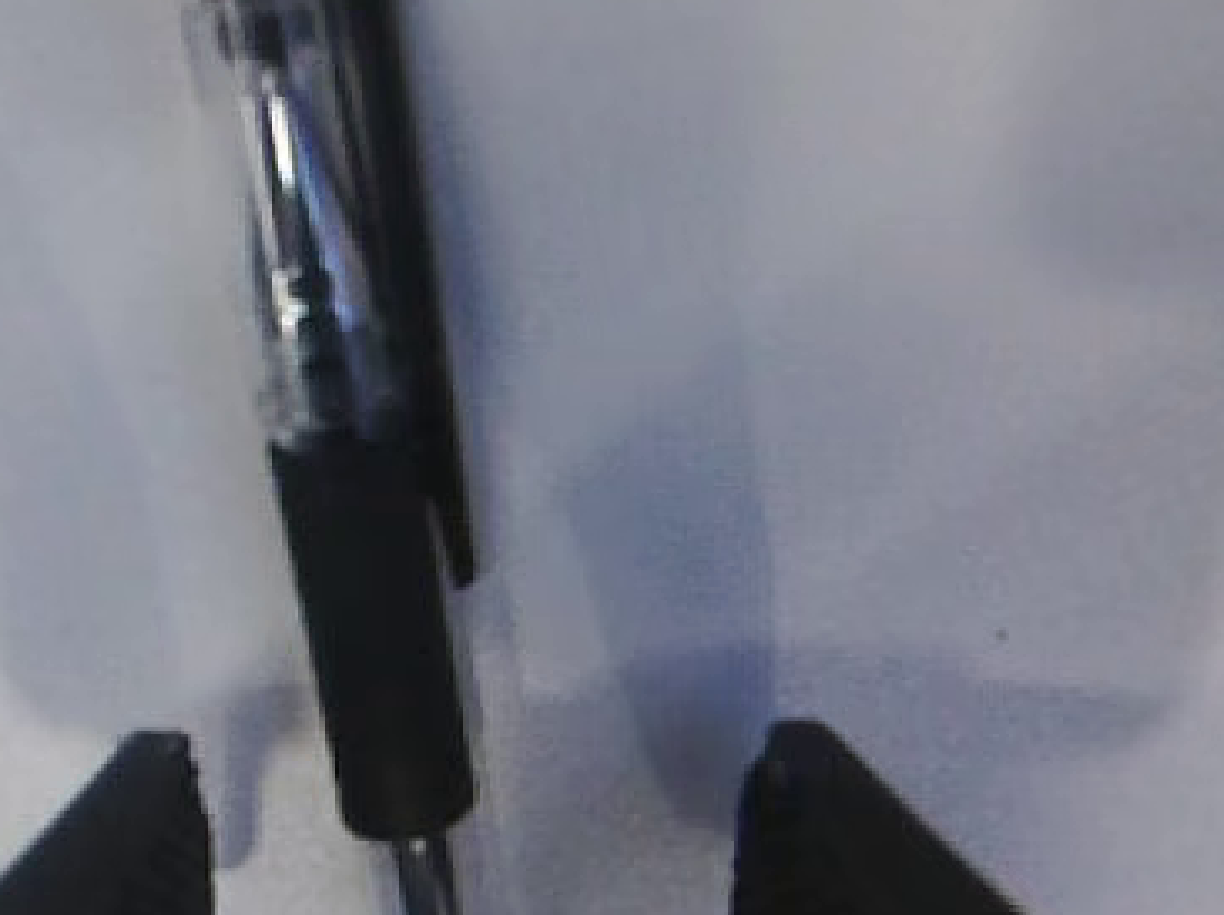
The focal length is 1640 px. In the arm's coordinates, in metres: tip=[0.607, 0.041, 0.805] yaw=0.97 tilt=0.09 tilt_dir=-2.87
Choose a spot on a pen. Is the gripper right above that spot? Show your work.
Pen: at (357, 531)
Going straight down, the gripper lands at: (463, 775)
Error right in the image ≈ -0.007 m
Error up in the image ≈ 0.019 m
Image right, in the arm's axes = (cos(yaw), sin(yaw)) = (cos(0.97), sin(0.97)) = (0.565, 0.825)
Image up, in the arm's axes = (-sin(yaw), cos(yaw)) = (-0.825, 0.565)
Move = error right · image right + error up · image up = -0.007 · (0.565, 0.825) + 0.019 · (-0.825, 0.565) = (-0.020, 0.005) m
New position = tip + move = (0.607, 0.041) + (-0.020, 0.005) = (0.587, 0.046) m
Distance to move = √((-0.020)² + 0.005²) = 0.021 m
Lined up (within 0.02 m)? 0.021 ≥ 0.02, so no
